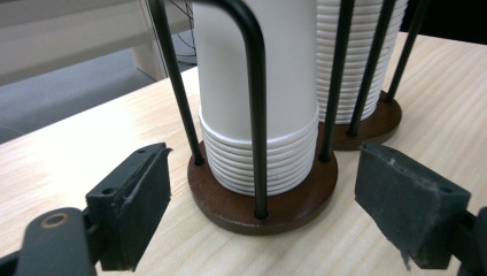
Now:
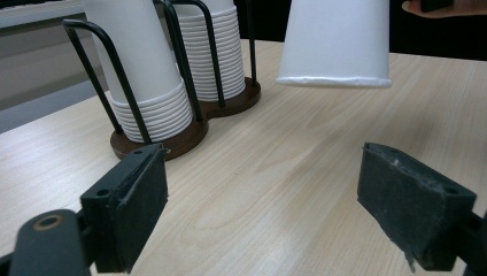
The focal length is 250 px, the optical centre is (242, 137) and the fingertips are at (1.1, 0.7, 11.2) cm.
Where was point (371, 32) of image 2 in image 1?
out of view
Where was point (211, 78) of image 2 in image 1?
[349, 92]
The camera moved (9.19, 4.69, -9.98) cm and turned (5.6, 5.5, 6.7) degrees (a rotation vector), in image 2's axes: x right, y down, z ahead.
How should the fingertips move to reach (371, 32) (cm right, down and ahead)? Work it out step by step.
Match in image 1: out of view, so can't triangulate
Depth ≈ 14.4 cm
Right of the camera = (x − centre x) × depth / focal length = (371 − 242) × 14.4 / 250 = 7.4 cm
Down from the camera = (y − centre y) × depth / focal length = (32 − 137) × 14.4 / 250 = -6.0 cm
From the fingertips = (right, down, depth) − fingertips = (7.4, -6.0, 14.4) − (1.1, 0.7, 11.2) = (6.3, -6.7, 3.2) cm
Would the fingertips close on that exact spot? no
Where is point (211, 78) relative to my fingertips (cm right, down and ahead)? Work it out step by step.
Match in image 1: (349, 92)
Lens distortion: small
Corrected for the turn = (349, 92) rotated by (-5.6, -5.5, -6.7) degrees = (316, 108)
Disparity in x = 316 − 211 = 105 px
Pixels from centre = 316 − 242 = 74 px
Depth = (focal length × move right − pixels from centre × move ahead) / disparity = (250 × 9.19 − 74 × (-9.98)) / 105 = (2297.5 − (-738.52)) / 105 = 3036.02 / 105 = 28.9 cm
Right of the camera = (x − centre x) × depth / focal length = (211 − 242) × 28.9 / 250 = -3.6 cm
Down from the camera = (y − centre y) × depth / focal length = (78 − 137) × 28.9 / 250 = -6.8 cm
From the fingertips = (right, down, depth) − fingertips = (-3.6, -6.8, 28.9) − (1.1, 0.7, 11.2) = (-4.7, -7.5, 17.7) cm
Would the fingertips close on that exact spot? no
